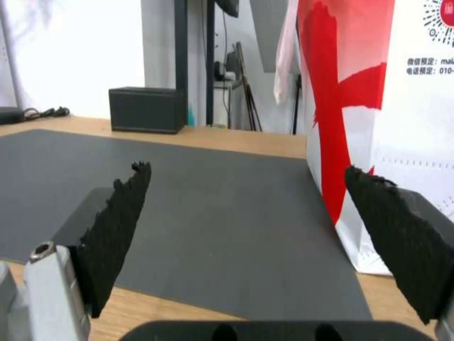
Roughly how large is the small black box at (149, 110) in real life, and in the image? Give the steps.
Real size ≈ 22.8 cm
Opposite edges: (110, 108), (186, 112)
Apparent size = √((186 − 110)² + (112 − 108)²) = 76 px
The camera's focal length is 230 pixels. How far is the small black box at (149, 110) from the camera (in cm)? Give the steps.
Distance from the camera = focal length × real size / apparent size = 230 × 22.8 / 76 = 69.0 cm
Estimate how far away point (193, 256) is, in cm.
26.8
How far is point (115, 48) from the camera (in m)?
0.796
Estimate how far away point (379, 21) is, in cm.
20.3
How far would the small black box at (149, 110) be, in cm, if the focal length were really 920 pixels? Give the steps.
Distance from the camera = focal length × real size / apparent size = 920 × 22.8 / 76 = 276.0 cm
